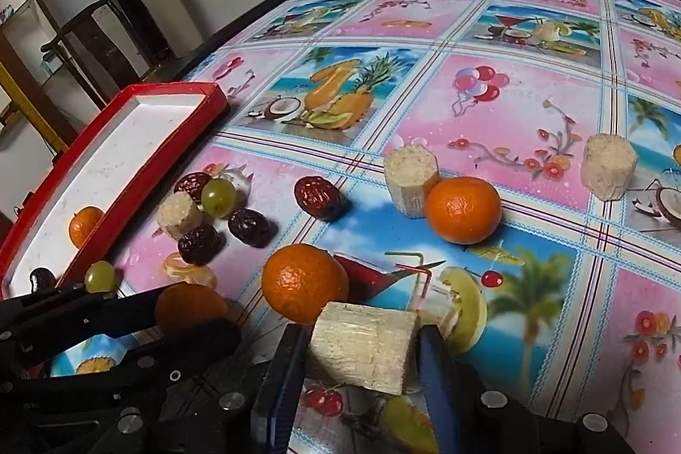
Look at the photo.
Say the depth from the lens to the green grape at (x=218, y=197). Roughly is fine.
About 8 inches.
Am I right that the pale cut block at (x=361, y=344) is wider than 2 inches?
No.
